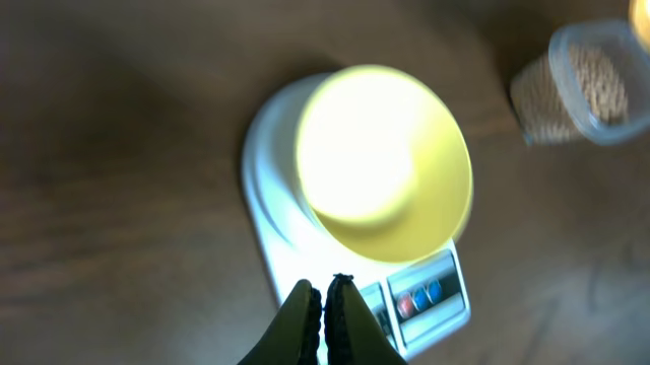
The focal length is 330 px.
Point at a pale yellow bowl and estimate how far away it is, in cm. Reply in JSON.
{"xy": [384, 167], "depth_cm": 23.7}
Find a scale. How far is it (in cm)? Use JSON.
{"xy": [413, 293], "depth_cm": 25.3}
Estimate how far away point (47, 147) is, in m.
0.200
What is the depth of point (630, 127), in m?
0.327
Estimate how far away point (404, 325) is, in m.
0.248
